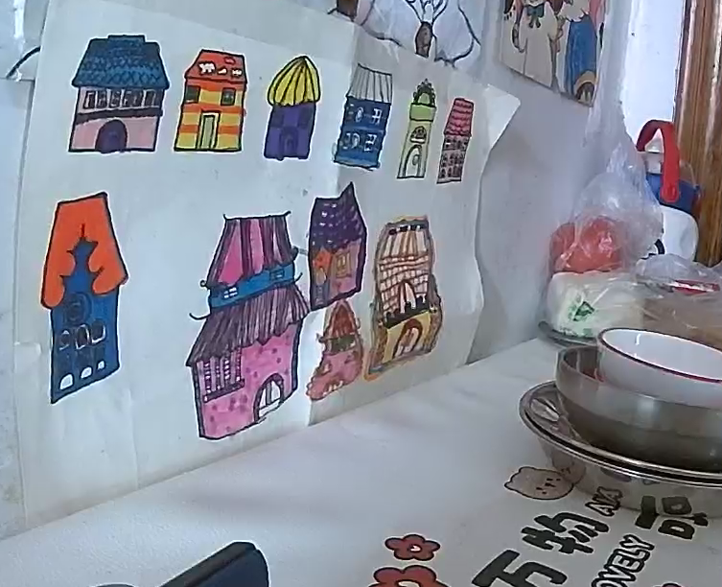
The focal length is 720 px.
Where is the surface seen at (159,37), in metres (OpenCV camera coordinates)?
(-0.091, -0.112, 0.294)

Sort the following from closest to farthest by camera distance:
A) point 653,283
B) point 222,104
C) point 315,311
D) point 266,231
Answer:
point 222,104 < point 266,231 < point 315,311 < point 653,283

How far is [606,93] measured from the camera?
77.3 centimetres

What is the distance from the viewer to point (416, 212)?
0.496 m

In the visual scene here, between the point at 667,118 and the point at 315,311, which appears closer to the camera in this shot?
the point at 315,311

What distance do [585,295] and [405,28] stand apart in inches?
12.36

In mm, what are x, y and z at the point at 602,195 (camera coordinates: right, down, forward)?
(244, -105, 705)

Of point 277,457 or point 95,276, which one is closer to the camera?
point 95,276

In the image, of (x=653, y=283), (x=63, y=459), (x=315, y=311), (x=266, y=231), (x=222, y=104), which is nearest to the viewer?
(x=63, y=459)

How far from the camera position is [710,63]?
74.3 centimetres

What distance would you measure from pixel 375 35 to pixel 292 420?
9.27 inches

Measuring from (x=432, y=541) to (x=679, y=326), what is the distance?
413mm

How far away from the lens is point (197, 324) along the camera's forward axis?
1.128ft

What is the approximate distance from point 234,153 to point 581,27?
19.07 inches

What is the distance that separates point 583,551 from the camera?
0.293 metres

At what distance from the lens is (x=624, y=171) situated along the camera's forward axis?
0.694 m

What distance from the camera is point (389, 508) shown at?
32.6 cm

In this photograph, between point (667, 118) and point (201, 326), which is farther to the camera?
point (667, 118)

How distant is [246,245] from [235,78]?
0.274ft

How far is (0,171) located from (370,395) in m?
0.290

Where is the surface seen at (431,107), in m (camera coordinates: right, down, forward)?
(0.045, -0.128, 0.483)

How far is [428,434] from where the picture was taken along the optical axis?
42.4 cm

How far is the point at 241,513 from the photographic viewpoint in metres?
0.311
